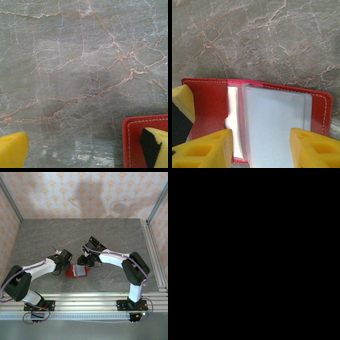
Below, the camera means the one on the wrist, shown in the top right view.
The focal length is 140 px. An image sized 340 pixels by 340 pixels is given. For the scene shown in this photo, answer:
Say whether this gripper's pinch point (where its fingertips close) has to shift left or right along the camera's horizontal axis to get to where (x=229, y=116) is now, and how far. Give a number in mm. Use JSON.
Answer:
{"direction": "left", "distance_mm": 31}

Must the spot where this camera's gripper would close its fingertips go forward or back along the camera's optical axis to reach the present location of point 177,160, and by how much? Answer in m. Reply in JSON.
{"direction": "back", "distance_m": 0.034}

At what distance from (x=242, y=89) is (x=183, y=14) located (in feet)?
0.412

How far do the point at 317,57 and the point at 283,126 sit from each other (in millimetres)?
62

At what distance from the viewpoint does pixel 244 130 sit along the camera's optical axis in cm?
14.0

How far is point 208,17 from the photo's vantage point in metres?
0.148

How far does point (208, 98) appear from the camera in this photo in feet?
0.491

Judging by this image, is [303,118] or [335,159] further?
[303,118]

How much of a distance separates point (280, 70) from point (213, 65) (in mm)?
86

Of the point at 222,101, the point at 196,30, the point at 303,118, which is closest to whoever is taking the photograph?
the point at 303,118

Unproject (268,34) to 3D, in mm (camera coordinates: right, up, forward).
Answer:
(11, 42, 115)

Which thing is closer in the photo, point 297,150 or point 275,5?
point 297,150

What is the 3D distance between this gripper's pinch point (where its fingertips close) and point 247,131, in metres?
0.048

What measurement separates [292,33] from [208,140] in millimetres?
92

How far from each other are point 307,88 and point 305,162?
0.059 meters

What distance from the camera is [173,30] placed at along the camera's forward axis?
19.2 cm

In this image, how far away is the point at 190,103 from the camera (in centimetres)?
13.9

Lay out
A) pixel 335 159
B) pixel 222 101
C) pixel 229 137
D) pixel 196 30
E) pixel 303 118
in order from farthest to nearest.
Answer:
pixel 196 30 → pixel 222 101 → pixel 303 118 → pixel 229 137 → pixel 335 159

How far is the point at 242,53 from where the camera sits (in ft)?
0.445

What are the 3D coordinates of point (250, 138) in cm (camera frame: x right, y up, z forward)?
(-0.5, -5.5, 13.9)

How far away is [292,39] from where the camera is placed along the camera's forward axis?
10.5 cm

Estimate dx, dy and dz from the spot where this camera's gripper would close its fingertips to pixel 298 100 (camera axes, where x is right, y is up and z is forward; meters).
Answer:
(0.030, 0.022, 0.013)

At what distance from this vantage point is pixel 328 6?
0.283 ft

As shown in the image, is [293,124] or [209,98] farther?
[209,98]

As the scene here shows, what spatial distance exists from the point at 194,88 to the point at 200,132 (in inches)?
2.18

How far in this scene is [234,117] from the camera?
0.143 m

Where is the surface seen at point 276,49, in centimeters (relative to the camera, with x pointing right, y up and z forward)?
(1.7, 2.9, 11.4)
